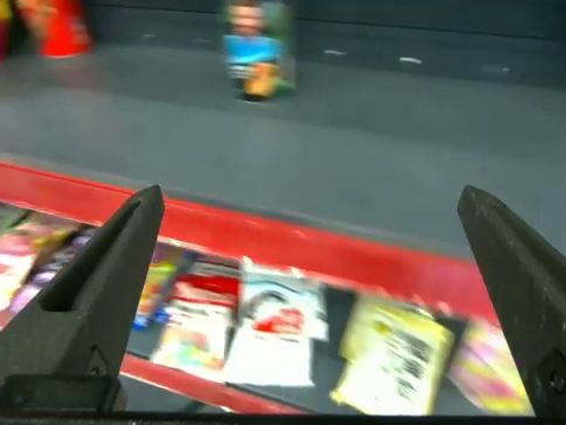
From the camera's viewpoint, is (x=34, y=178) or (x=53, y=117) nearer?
(x=34, y=178)

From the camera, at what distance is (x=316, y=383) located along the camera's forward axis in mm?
622

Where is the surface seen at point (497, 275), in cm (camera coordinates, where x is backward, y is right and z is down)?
(-10.3, 5.7, 1.7)

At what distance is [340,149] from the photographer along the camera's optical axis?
1.221ft

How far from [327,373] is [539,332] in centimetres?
59.7

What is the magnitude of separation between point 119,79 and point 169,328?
1.352 feet

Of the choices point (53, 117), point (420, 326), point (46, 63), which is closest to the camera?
point (53, 117)

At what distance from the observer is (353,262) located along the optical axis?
0.969 ft

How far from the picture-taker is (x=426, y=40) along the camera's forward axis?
1.537 feet

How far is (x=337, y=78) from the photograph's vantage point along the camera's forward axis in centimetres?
48.5

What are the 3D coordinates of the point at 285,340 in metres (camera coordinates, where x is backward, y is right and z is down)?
(-0.649, 0.006, 0.214)

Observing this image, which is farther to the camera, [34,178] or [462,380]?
[462,380]

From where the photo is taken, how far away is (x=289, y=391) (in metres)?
0.615

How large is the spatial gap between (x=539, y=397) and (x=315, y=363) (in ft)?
1.954

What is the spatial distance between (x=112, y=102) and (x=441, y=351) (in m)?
0.618

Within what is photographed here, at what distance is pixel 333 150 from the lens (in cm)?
37.0

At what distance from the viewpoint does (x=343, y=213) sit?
0.307 metres

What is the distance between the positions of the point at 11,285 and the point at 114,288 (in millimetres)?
845

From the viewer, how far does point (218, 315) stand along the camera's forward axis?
664 millimetres

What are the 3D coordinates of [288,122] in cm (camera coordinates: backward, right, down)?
(-41.0, 0.6, -9.4)

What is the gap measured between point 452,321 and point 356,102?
44.4cm

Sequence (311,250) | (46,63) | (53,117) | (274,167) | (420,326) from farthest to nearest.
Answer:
(420,326) > (46,63) > (53,117) > (274,167) > (311,250)

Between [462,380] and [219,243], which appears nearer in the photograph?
[219,243]
